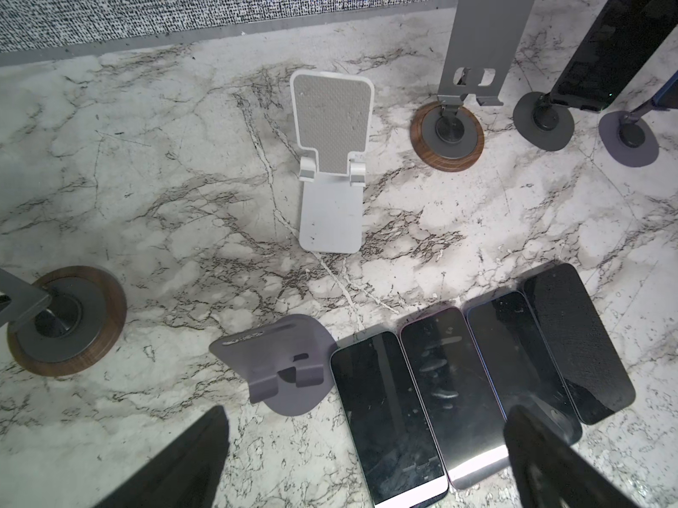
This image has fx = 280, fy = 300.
(1) depth check: point column 114, row 412 vs point column 269, row 125, which is farther
Solution: point column 269, row 125
(2) What's the camera depth reading for point column 576, row 356, in cm? Number only.
Solution: 27.2
(3) Depth of point column 664, row 105 from the viewer, in cm? Number only.
Solution: 29.9
(4) closer to camera: point column 455, row 391 or point column 540, row 83?
Solution: point column 455, row 391
(5) Quick one: depth of point column 107, row 321, in cm? Number only.
Solution: 28.4
(6) Next, the distance between point column 107, row 321 and point column 576, row 356. (Unit: cm) Number only.
Solution: 46.4
